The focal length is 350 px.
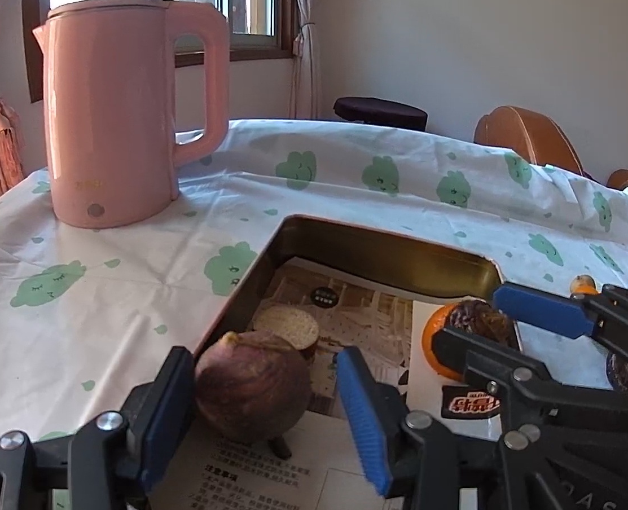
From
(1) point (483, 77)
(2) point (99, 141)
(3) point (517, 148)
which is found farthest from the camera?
(1) point (483, 77)

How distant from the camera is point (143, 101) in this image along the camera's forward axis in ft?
0.833

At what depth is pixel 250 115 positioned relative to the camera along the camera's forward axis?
5.967 ft

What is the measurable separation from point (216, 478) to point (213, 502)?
0.040 feet

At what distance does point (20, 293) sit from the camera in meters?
0.190

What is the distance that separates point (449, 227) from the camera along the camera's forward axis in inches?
13.30

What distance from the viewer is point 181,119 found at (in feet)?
4.270

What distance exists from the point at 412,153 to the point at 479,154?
0.337ft

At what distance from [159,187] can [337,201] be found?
6.98 inches

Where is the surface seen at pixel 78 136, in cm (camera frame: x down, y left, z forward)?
(-10.7, 19.9, 23.5)

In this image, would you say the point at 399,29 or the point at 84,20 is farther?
the point at 399,29

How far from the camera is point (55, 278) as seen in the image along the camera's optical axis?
21.1cm

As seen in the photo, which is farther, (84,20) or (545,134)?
(545,134)

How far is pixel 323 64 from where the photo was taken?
227.8cm

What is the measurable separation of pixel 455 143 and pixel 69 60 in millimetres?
441

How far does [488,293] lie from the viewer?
8.28 inches

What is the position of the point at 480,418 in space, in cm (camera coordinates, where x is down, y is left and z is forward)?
(8.7, -9.4, 15.8)

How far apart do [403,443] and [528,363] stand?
0.202ft

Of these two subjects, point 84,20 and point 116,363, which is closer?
point 116,363

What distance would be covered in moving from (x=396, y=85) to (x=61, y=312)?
8.295 ft

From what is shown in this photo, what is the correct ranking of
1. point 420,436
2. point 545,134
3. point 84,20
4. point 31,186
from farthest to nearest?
1. point 545,134
2. point 31,186
3. point 84,20
4. point 420,436

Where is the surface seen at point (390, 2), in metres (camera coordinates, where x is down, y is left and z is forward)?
(-1.765, -0.607, 1.916)

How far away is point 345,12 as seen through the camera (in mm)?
2041
